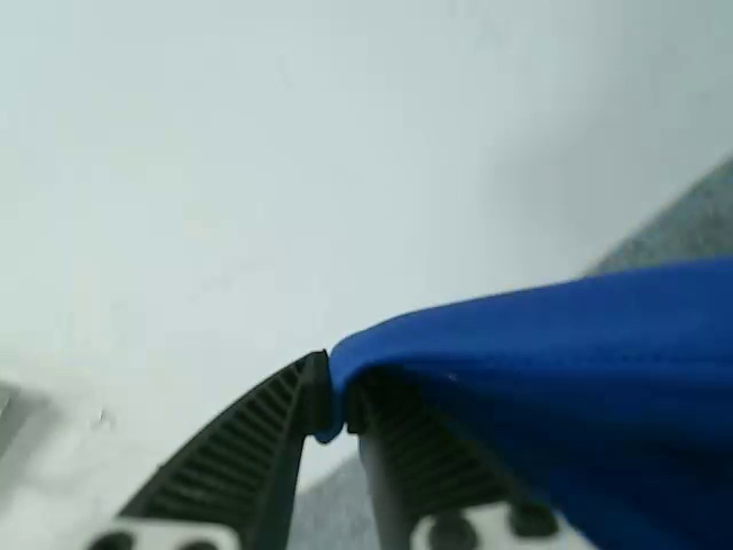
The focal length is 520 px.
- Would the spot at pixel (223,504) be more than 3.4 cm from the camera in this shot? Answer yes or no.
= yes
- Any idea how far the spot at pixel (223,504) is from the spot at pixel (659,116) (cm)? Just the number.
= 31.1
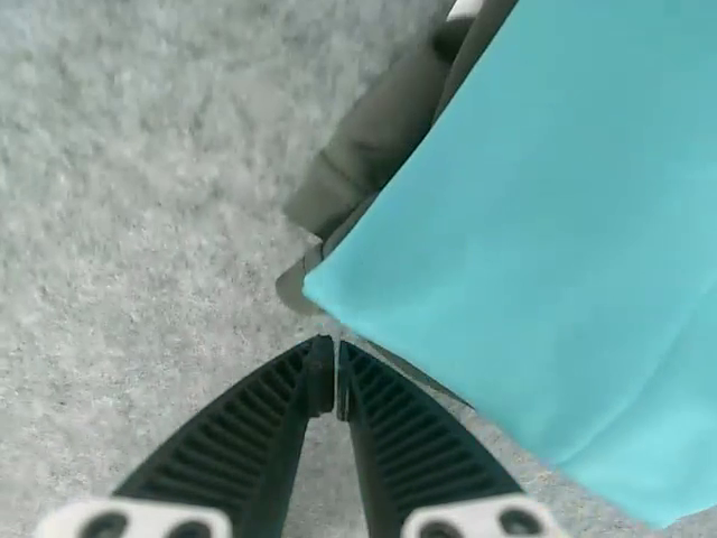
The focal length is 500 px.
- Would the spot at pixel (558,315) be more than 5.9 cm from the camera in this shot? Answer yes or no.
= yes
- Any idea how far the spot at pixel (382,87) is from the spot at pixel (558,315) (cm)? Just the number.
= 8.3
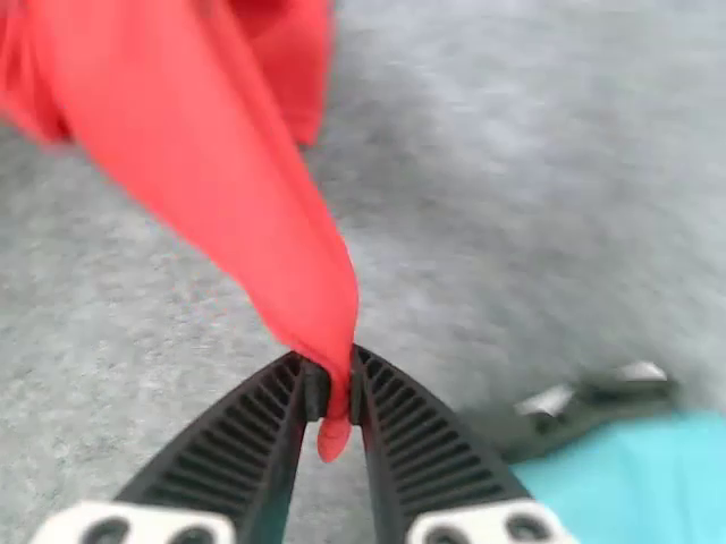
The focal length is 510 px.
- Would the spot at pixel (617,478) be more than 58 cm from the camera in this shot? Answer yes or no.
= no
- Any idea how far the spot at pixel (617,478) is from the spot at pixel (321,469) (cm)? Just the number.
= 14.9
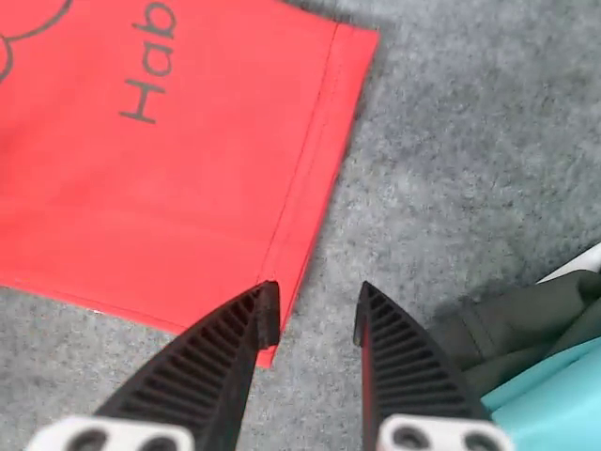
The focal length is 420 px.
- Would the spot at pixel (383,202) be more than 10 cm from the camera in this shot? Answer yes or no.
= yes
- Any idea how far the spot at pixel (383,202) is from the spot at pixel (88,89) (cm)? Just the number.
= 13.7
